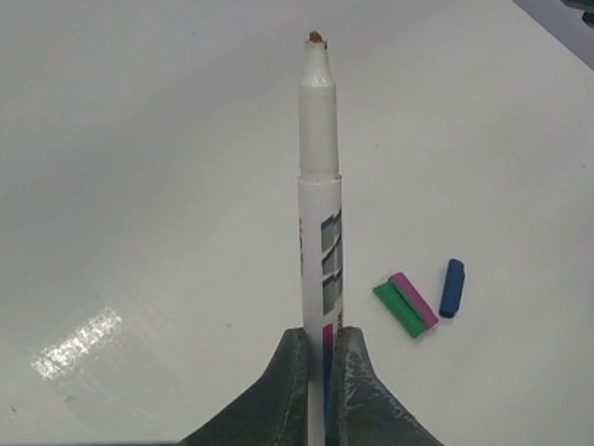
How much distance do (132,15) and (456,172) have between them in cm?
27.2

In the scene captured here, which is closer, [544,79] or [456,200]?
[456,200]

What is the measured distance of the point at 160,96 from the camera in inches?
16.05

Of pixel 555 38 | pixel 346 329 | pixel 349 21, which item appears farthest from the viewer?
pixel 555 38

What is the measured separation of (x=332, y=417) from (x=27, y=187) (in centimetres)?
30.6

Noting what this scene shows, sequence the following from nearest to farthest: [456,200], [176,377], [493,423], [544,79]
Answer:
[176,377], [493,423], [456,200], [544,79]

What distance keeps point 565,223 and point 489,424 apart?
19.3 centimetres

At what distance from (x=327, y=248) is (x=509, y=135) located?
1.325 feet

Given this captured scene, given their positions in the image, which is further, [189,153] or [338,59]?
[338,59]

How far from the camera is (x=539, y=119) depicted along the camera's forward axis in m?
0.507

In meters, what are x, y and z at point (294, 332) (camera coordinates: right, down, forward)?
(0.000, 0.027, 0.143)

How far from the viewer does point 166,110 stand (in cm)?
40.2

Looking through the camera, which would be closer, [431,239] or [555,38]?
[431,239]

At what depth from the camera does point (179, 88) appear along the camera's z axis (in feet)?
1.364

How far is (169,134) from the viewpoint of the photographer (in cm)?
39.2

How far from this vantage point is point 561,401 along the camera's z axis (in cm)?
35.9

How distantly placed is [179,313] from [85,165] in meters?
0.112

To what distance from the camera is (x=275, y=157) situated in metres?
0.405

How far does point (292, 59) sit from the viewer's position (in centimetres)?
46.1

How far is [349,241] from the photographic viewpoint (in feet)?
1.259

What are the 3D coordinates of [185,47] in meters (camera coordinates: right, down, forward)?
(-0.081, -0.129, 0.438)

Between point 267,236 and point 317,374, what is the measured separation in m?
0.246

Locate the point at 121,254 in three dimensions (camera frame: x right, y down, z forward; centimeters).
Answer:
(-10.0, 1.8, 33.9)
